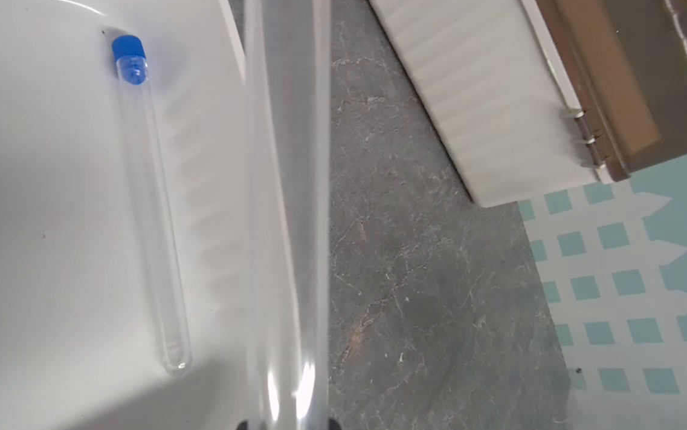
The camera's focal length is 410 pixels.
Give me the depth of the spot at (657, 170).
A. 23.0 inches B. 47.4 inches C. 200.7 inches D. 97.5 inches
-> A.
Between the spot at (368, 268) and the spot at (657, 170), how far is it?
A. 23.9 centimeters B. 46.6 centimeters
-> B.
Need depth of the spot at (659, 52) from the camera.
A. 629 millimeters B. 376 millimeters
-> B.
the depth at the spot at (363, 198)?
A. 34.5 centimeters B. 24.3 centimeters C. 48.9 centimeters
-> A.
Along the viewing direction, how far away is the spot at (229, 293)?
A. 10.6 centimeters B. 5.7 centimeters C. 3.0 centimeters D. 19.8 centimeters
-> D.
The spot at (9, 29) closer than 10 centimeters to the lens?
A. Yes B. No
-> B.
